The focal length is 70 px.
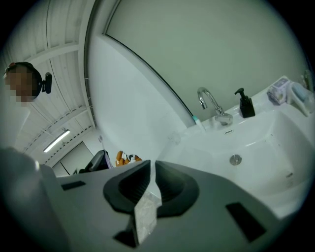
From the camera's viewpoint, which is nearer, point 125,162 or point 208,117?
point 208,117

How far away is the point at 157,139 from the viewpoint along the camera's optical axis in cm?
90.5

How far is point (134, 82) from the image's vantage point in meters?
0.612

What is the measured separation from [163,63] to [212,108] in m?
0.558

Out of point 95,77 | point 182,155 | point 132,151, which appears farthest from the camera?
point 132,151

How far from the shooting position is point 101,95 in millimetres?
1181

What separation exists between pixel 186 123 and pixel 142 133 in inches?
25.34

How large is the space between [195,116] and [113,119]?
144.0cm

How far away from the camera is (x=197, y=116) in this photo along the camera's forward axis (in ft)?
2.047

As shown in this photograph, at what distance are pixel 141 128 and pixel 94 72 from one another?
1.273 meters

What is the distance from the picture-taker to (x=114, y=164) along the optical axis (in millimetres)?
2961

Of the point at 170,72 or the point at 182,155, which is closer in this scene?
the point at 182,155

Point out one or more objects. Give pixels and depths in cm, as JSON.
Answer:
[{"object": "cup", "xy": [172, 139], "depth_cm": 59.5}]

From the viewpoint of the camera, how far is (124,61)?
52.0cm

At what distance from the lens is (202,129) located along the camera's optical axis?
41.0 centimetres

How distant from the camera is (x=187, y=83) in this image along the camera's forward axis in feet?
1.735

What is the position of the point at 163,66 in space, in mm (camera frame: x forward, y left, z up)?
(547, -79, 504)

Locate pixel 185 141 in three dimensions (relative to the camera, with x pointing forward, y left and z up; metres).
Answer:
(0.528, -0.231, -0.126)
